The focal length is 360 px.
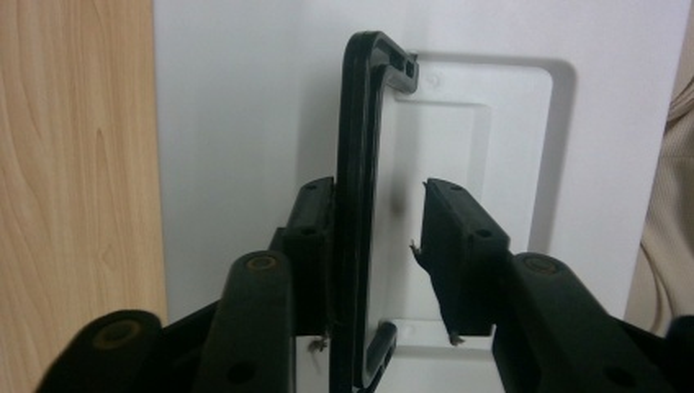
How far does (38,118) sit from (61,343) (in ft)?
0.624

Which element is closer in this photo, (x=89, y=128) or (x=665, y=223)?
(x=89, y=128)

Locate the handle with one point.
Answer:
[357, 164]

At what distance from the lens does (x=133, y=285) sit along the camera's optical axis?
0.293 m

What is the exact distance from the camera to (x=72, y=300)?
0.976ft

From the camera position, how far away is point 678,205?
0.978 ft

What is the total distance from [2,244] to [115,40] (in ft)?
0.636

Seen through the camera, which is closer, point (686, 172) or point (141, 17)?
point (141, 17)

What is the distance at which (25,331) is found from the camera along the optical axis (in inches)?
11.99

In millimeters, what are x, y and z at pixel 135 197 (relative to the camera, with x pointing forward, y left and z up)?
(279, 167, 0)

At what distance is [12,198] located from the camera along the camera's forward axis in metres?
0.282

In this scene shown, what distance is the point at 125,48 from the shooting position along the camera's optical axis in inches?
10.15

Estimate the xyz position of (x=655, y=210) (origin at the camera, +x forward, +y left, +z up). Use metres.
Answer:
(0.306, -0.268, -0.012)

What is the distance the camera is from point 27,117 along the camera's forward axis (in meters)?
0.269

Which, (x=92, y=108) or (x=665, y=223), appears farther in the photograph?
(x=665, y=223)

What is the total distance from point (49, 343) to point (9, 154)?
6.41 inches

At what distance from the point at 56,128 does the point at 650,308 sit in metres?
0.523

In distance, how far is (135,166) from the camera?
0.274 meters
